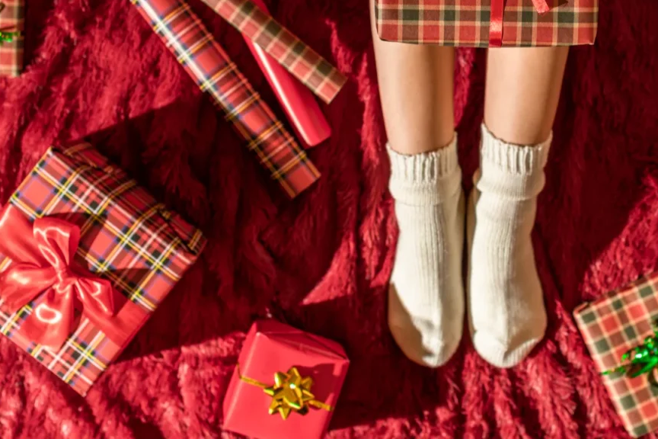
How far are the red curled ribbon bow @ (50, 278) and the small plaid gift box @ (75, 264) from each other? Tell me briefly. Close to 0.03 meters.
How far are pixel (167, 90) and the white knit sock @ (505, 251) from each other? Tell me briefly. Close to 0.46 meters.
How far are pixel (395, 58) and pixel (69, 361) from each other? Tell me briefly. Close to 0.52 meters.
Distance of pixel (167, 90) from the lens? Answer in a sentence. The depth is 1.31 meters.
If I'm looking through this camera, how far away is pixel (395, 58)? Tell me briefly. Depth: 1.15 meters.
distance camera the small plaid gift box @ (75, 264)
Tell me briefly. Around 1.20 meters.
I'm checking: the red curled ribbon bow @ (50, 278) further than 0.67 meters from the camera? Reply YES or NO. YES.
